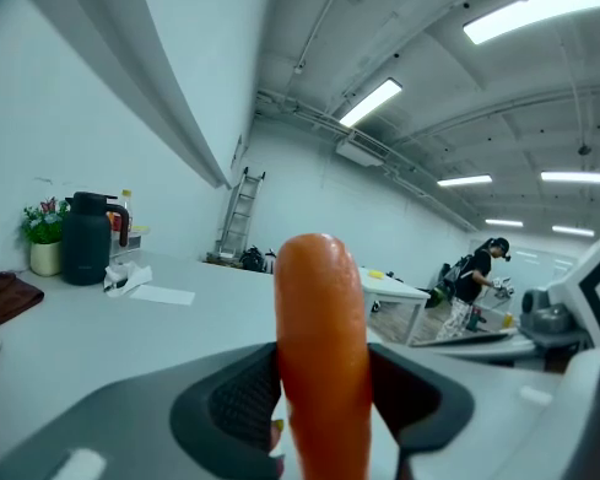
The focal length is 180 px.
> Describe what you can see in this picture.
A gripper holds an orange, carrot-like object above a white table in a large room with pale walls and ceiling lights. On the left of the table are a potted plant, a dark jug and some crumpled white tissue. In the background, a ladder leans by the wall and a person in a black cap stands on the right.
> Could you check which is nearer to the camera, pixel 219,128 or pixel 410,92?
pixel 219,128
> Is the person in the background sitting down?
No, they are standing.
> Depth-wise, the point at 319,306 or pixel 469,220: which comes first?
the point at 319,306
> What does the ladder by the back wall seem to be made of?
Metal.
